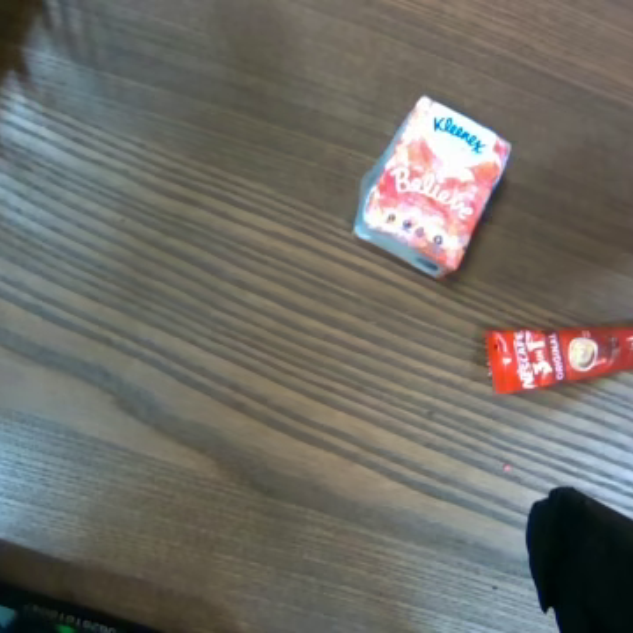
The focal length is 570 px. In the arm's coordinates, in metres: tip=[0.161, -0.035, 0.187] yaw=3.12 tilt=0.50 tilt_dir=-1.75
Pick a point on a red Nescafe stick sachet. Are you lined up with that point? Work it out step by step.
Red Nescafe stick sachet: at (623, 349)
Spot straight below the gripper: (233, 396)
Error right in the image ≈ 0.203 m
Error up in the image ≈ 0.026 m
Image right, in the arm's axes = (cos(yaw), sin(yaw)) = (cos(3.12), sin(3.12)) = (-1.000, 0.022)
Image up, in the arm's axes = (-sin(yaw), cos(yaw)) = (-0.022, -1.000)
Move = error right × image right + error up × image up = 0.203 × (-1.000, 0.022) + 0.026 × (-0.022, -1.000) = (-0.204, -0.022) m
New position = tip + move = (0.161, -0.035) + (-0.204, -0.022) = (-0.043, -0.057) m
Distance to move = √((-0.204)² + (-0.022)²) = 0.205 m
Lined up (within 0.02 m)? 0.205 ≥ 0.02, so no
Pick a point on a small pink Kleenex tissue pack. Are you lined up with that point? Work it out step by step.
Small pink Kleenex tissue pack: at (435, 189)
Spot straight below the gripper: (233, 396)
Error right in the image ≈ 0.096 m
Error up in the image ≈ 0.104 m
Image right, in the arm's axes = (cos(yaw), sin(yaw)) = (cos(3.12), sin(3.12)) = (-1.000, 0.022)
Image up, in the arm's axes = (-sin(yaw), cos(yaw)) = (-0.022, -1.000)
Move = error right × image right + error up × image up = 0.096 × (-1.000, 0.022) + 0.104 × (-0.022, -1.000) = (-0.098, -0.102) m
New position = tip + move = (0.161, -0.035) + (-0.098, -0.102) = (0.063, -0.137) m
Distance to move = √((-0.098)² + (-0.102)²) = 0.141 m
Lined up (within 0.02 m)? 0.141 ≥ 0.02, so no
